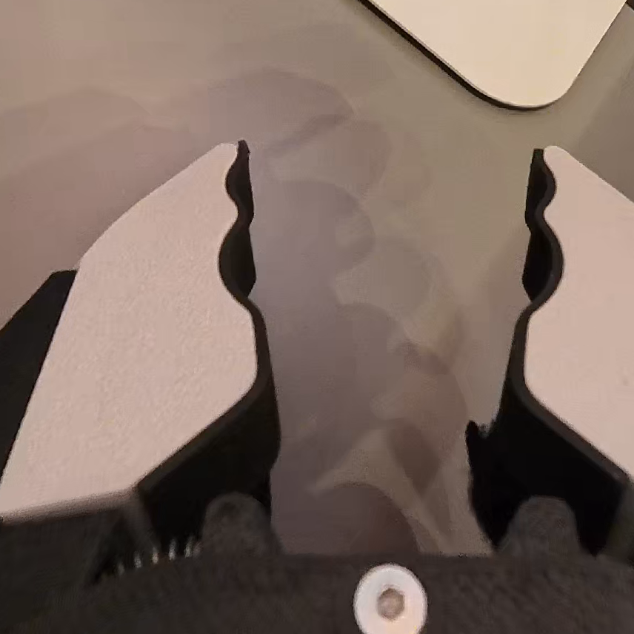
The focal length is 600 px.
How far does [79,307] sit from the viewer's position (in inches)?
3.52

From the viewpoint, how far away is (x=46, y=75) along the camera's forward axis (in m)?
0.157

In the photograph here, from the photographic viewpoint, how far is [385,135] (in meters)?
0.178

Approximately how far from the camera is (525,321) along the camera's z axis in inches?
3.19

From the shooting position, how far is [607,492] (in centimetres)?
6.6

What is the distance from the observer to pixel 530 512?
0.063 m

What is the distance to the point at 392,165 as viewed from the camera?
0.580 feet
